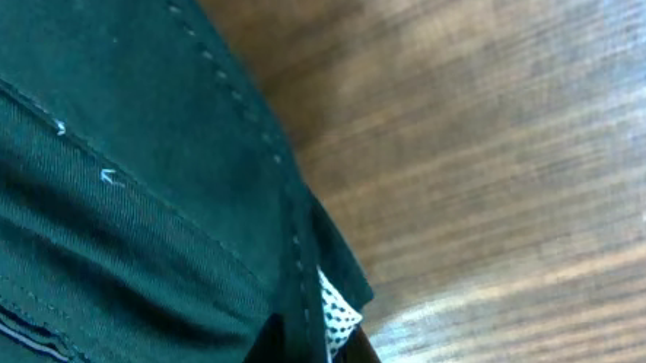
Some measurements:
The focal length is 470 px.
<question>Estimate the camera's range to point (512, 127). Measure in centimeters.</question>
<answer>7.0 centimeters</answer>
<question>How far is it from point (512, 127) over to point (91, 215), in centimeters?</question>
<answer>7.3 centimeters</answer>
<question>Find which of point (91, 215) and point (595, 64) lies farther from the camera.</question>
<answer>Point (91, 215)</answer>
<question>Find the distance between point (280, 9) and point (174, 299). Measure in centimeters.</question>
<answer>5.9 centimeters</answer>
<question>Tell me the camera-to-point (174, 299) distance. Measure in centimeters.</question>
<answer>9.2 centimeters</answer>
